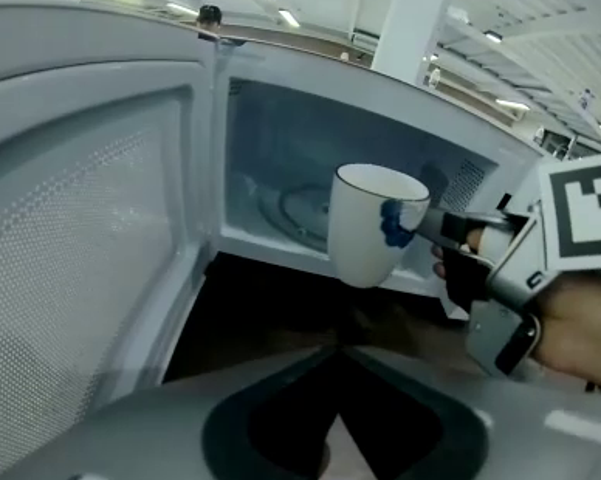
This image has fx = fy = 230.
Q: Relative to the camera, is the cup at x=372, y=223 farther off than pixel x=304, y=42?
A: No
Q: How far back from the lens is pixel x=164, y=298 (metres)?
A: 0.186 metres
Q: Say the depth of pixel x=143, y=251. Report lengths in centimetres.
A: 16.1 centimetres
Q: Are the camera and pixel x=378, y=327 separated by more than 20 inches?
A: No
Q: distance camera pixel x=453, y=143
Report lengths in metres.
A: 0.176 metres
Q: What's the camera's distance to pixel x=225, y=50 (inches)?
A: 6.2 inches
